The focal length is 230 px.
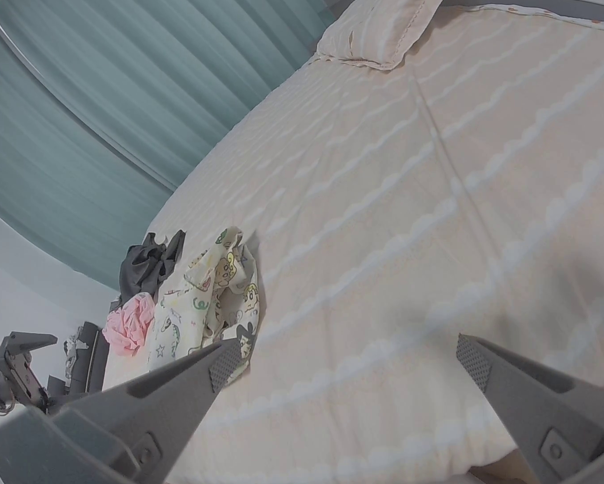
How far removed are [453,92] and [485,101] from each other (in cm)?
5.6

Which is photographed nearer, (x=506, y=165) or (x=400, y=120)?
(x=506, y=165)

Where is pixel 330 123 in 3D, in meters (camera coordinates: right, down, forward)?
(0.049, -0.229, 0.411)

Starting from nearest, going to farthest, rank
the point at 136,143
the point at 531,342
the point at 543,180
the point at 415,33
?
the point at 531,342 → the point at 543,180 → the point at 415,33 → the point at 136,143

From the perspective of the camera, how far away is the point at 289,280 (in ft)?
0.91

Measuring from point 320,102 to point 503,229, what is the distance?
513mm

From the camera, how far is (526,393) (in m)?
0.04

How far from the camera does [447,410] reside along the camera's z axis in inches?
4.49

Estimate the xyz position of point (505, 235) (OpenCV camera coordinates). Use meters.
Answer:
(0.152, -0.002, 0.132)

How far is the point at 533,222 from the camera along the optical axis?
0.390 ft

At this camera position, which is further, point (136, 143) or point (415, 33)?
point (136, 143)

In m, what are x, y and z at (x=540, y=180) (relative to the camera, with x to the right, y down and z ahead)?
(0.195, -0.049, 0.123)

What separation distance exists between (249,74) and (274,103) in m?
0.66

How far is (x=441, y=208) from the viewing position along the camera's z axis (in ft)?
0.60

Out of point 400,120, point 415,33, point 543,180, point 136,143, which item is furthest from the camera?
point 136,143

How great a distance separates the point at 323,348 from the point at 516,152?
0.851 feet

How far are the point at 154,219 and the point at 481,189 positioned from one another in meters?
1.82

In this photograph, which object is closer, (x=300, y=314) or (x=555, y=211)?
(x=555, y=211)

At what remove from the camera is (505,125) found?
6.47 inches

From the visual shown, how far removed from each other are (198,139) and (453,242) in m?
1.73

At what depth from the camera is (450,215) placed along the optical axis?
17.3 cm

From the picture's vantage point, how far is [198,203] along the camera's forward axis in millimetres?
790

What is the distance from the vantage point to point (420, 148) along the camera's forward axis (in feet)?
0.75
